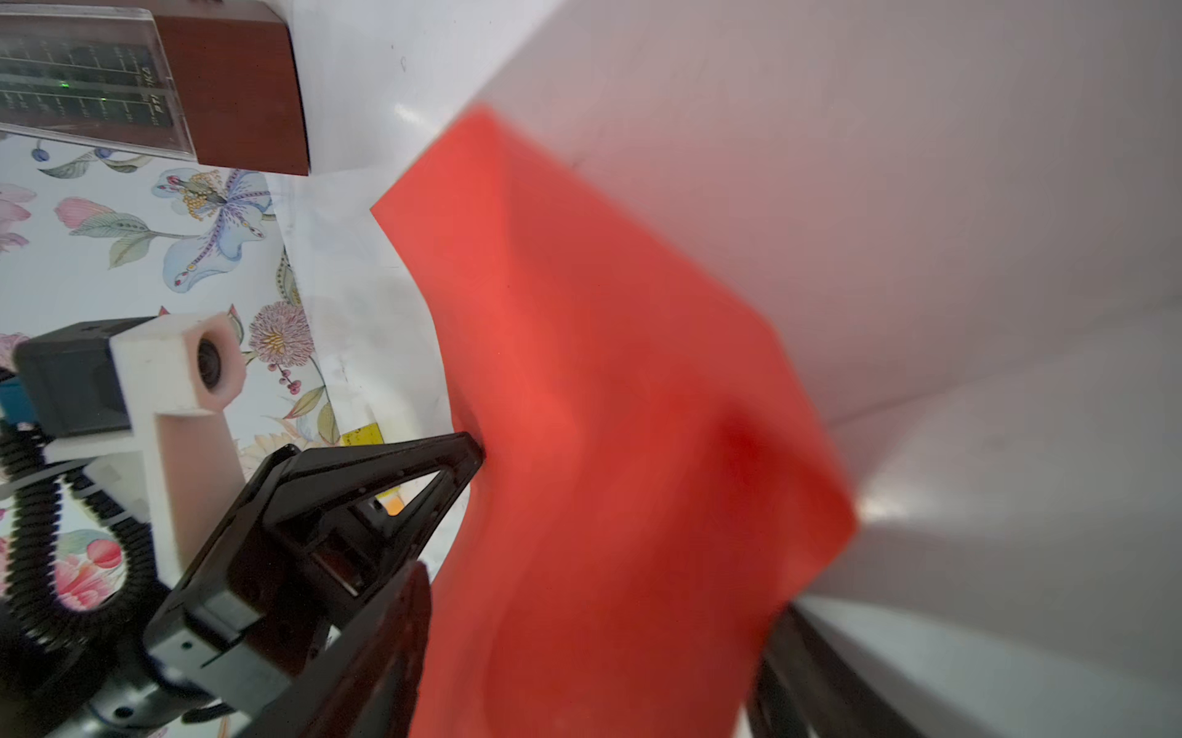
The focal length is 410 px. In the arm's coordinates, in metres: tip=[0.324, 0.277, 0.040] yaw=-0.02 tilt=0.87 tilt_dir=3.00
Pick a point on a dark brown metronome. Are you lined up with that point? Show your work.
Dark brown metronome: at (160, 83)
Going straight down, the gripper lands at: (656, 515)
Error right in the image ≈ -0.334 m
Error up in the image ≈ 0.130 m
Image right, in the arm's axes = (cos(yaw), sin(yaw)) = (cos(-0.02), sin(-0.02)) = (1.000, -0.020)
Image up, in the arm's axes = (-sin(yaw), cos(yaw)) = (0.020, 1.000)
Move = error right * image right + error up * image up = -0.334 * (1.000, -0.020) + 0.130 * (0.020, 1.000) = (-0.331, 0.137) m
Goal = tip + move = (0.324, 0.277) + (-0.331, 0.137) = (-0.007, 0.414) m
Distance to move = sqrt((-0.331)^2 + 0.137^2) = 0.358 m
Lined up (within 0.02 m)? 0.358 >= 0.02, so no
